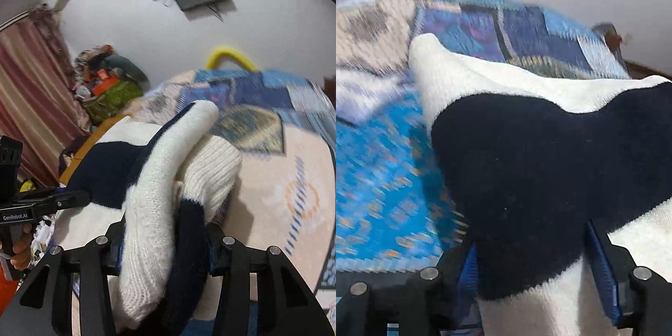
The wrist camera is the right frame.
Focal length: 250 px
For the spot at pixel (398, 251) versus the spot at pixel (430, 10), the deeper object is the spot at pixel (430, 10).
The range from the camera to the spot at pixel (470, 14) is 0.521 meters.
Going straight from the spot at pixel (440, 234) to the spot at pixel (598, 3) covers 1.655 meters.
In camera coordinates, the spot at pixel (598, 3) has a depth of 1.267 meters.
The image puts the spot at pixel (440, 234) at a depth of 0.234 meters.
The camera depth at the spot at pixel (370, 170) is 0.253 meters.
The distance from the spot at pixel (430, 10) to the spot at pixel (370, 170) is 0.431 meters.
